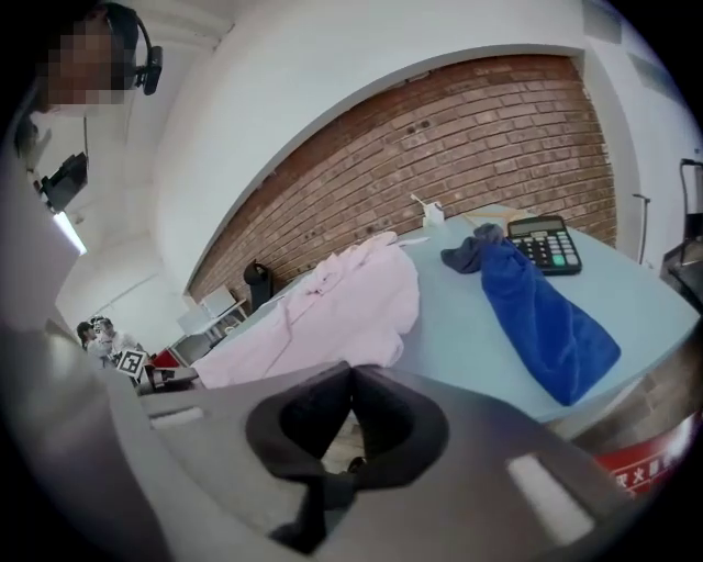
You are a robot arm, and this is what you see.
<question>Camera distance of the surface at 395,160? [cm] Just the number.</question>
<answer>65.8</answer>
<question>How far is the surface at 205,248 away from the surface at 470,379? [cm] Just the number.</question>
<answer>207.3</answer>
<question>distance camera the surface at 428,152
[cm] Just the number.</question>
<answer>59.2</answer>
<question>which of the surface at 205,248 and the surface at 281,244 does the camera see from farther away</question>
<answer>surface at 205,248</answer>
